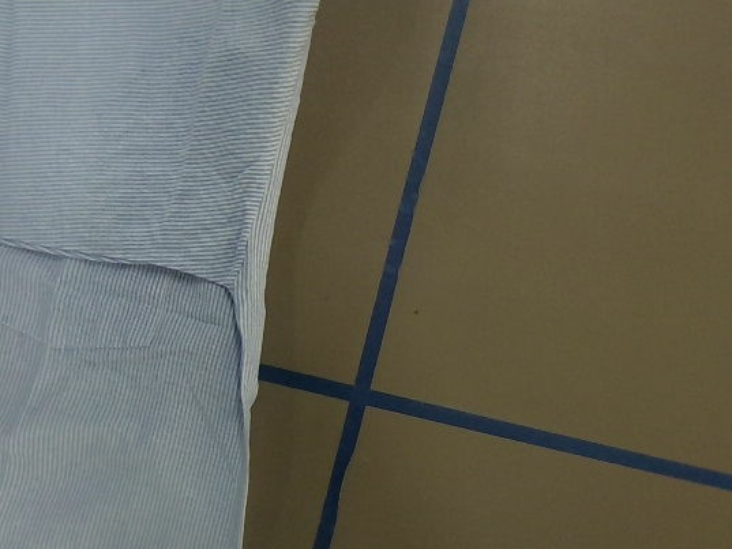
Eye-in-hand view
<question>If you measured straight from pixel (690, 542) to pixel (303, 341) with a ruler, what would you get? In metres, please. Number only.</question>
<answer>0.267</answer>
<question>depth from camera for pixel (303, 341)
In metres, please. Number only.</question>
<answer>0.379</answer>
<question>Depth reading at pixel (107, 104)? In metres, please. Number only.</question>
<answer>0.377</answer>
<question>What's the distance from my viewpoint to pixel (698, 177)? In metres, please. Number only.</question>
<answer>0.378</answer>
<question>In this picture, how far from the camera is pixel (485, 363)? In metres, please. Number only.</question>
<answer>0.378</answer>
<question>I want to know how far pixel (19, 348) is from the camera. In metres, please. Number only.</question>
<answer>0.373</answer>
